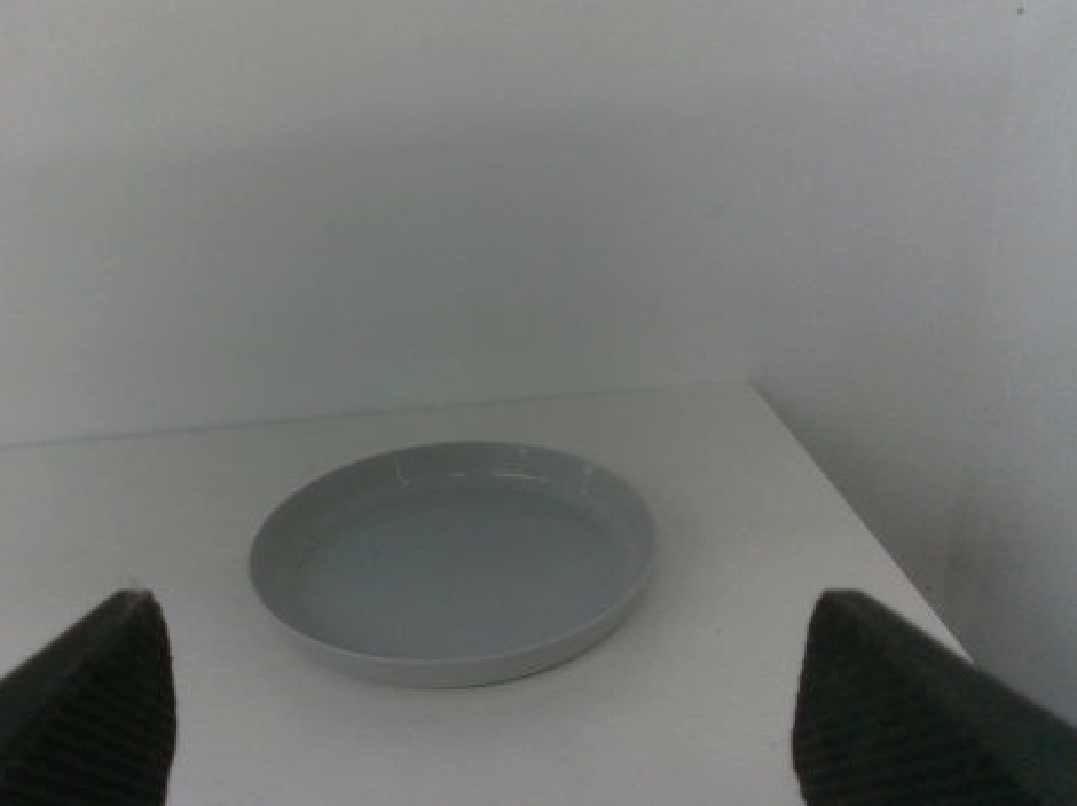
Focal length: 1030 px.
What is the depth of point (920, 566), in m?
0.731
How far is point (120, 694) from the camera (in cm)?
10.0
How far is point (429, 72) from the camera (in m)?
0.582
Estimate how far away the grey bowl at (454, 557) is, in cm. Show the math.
True size: about 17.9 cm
Edges: (250, 564), (649, 564)
Apparent size = 649 - 250 = 399 px
Distance = focal length * true size / apparent size = 1030 * 17.9 / 399 = 46.2 cm
